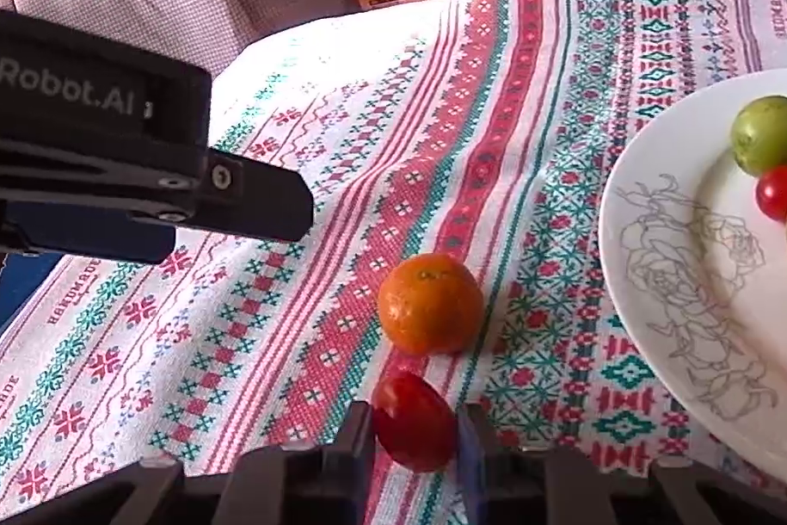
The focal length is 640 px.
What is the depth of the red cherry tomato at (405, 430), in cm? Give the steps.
Physical size ≈ 1.7 cm
Endpoints: (386, 450), (441, 396)
Size in the image = √((441 - 386)² + (450 - 396)²) = 77 px
Distance from the camera = focal length × physical size / size in the image = 640 × 1.7 / 77 = 14.1 cm
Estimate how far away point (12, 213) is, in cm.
16.4
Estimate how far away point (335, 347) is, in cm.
21.4
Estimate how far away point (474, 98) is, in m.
0.30
